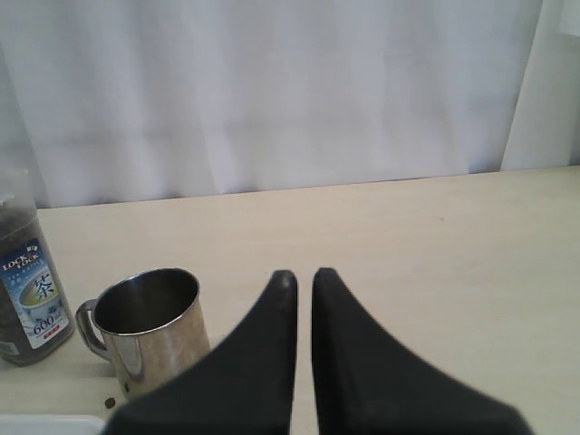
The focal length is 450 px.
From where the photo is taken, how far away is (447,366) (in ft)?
1.21

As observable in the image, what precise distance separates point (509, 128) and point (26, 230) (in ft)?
2.13

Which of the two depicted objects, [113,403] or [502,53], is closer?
[113,403]

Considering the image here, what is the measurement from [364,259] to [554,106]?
1.310ft

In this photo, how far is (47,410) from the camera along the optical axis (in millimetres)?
365

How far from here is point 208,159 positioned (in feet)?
2.29

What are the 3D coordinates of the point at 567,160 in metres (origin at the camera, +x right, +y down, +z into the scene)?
(0.437, -0.061, 0.708)

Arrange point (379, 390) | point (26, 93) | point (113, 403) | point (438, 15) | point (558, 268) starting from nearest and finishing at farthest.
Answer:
point (379, 390)
point (113, 403)
point (558, 268)
point (438, 15)
point (26, 93)

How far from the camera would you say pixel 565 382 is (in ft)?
1.13

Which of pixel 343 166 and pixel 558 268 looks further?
pixel 343 166

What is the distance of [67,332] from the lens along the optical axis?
1.428ft

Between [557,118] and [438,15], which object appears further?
[557,118]

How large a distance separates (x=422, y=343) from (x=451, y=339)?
0.03 meters

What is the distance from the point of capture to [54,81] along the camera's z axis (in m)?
0.65

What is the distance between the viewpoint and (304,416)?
0.34 metres

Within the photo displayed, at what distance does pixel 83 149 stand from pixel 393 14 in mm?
497

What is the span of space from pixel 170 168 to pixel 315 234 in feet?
0.90

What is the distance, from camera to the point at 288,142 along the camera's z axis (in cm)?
68.0

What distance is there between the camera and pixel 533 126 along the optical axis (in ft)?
2.24

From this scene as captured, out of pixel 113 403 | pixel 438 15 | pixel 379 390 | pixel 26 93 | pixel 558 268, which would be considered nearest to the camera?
pixel 379 390

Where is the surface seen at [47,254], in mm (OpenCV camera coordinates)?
(-219, 50, 408)

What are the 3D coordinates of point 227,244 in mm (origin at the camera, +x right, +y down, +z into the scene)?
(-80, 58, 577)

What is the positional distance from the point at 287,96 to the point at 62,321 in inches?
15.94
